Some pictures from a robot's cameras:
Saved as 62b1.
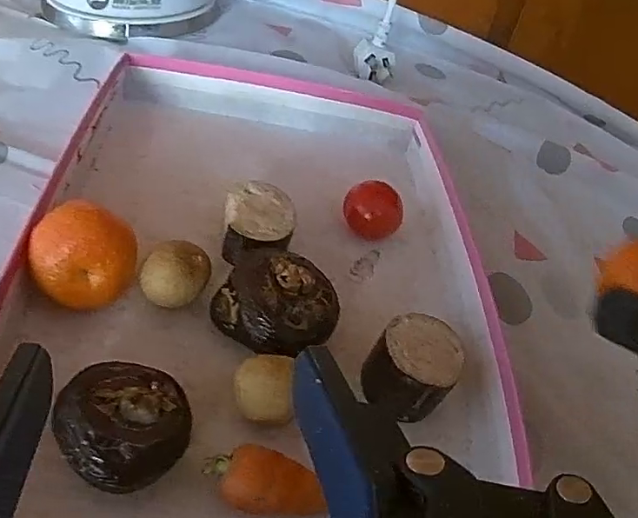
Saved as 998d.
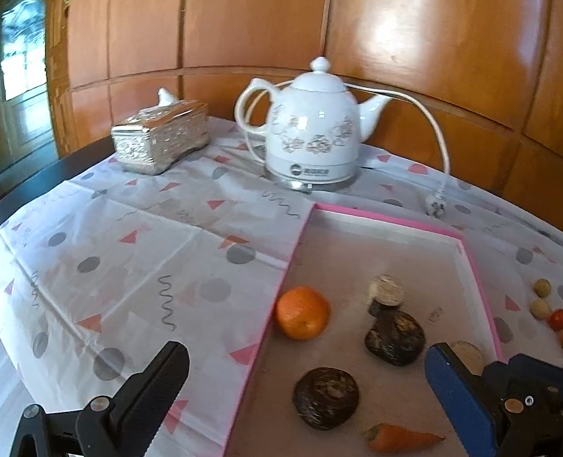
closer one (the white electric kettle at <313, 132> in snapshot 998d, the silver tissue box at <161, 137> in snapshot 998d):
white electric kettle
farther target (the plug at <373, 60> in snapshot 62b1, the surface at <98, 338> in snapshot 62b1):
plug at <373, 60> in snapshot 62b1
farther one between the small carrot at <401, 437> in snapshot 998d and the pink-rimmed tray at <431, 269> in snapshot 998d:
pink-rimmed tray
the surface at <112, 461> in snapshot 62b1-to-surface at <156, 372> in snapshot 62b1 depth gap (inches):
1.0
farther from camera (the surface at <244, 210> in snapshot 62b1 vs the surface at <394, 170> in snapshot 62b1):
surface at <394, 170> in snapshot 62b1
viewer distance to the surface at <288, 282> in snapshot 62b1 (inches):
7.7
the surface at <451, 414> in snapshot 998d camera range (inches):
2.6
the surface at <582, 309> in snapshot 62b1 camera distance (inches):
11.7
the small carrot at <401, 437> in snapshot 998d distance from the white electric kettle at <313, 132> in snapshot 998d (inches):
14.0
